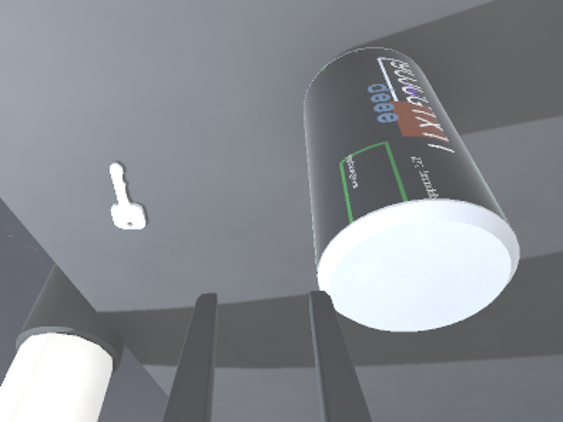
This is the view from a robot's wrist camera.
The approach depth from the fingertips to the key is about 16.0 cm.
The can lies roughly 5.8 cm from the fingertips.
Distance from the fingertips to the spot at pixel (324, 223): 6.2 cm.
Taken left-right from the claw, the key is located 8.8 cm left.
